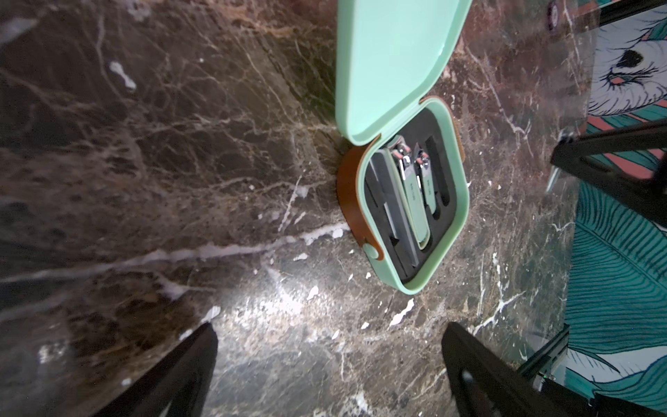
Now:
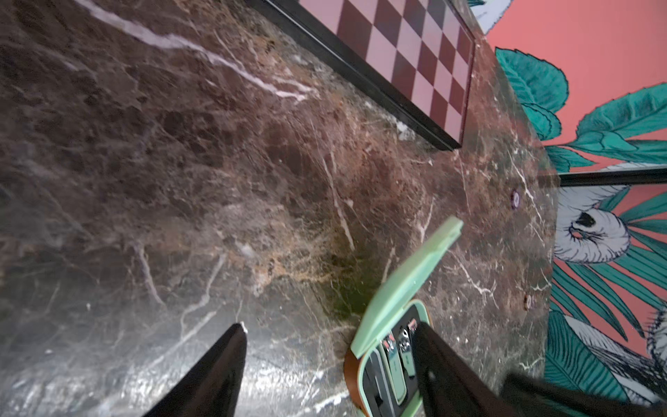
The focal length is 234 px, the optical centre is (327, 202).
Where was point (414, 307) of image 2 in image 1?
[431, 113]
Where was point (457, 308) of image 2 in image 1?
[487, 144]
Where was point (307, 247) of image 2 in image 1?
out of view
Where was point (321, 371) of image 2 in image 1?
[304, 187]
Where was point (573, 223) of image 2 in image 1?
[613, 68]
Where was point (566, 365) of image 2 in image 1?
[597, 226]
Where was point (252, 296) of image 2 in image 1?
[124, 14]
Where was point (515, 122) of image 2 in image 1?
out of view
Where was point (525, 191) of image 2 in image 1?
[564, 10]
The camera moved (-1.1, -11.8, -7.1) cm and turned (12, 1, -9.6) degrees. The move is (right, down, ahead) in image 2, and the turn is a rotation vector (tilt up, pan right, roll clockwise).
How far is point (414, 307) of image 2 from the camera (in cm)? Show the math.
In image 1: (431, 113)
Lens distortion: small, but non-square pixels can throw off triangulation
Depth by eye ≈ 25.2 cm
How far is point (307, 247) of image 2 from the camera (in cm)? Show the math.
In image 1: out of view, so can't triangulate
Depth by eye ≈ 19.1 cm
